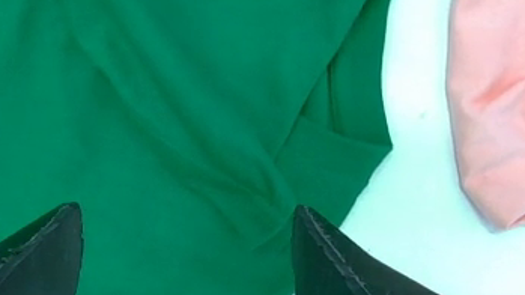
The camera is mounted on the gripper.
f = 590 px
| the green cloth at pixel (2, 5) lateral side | Left. |
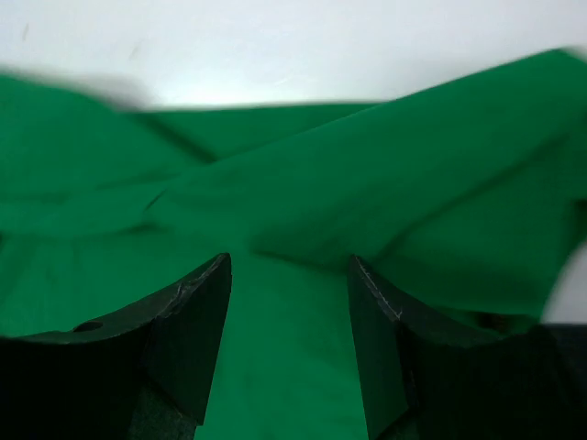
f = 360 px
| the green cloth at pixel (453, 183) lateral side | Right. |
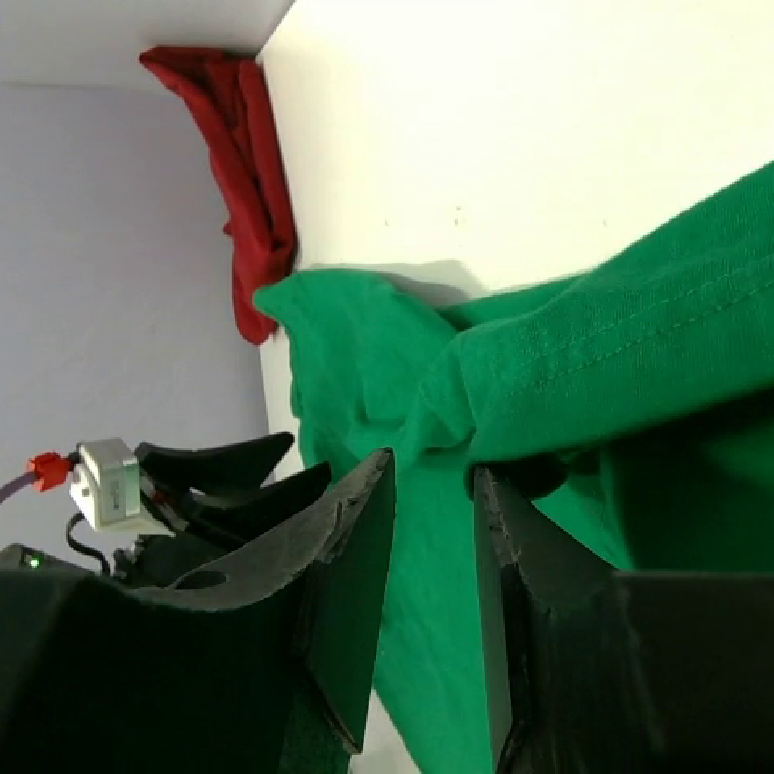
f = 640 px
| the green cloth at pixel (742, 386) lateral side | Right. |
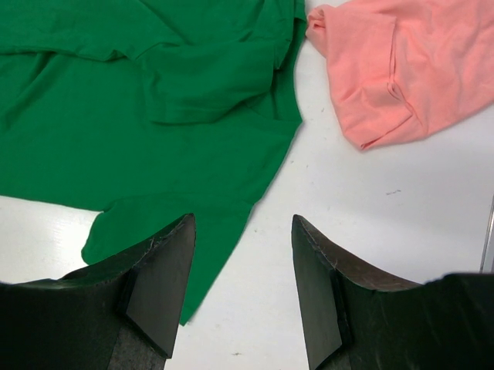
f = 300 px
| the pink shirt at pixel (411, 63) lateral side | Right. |
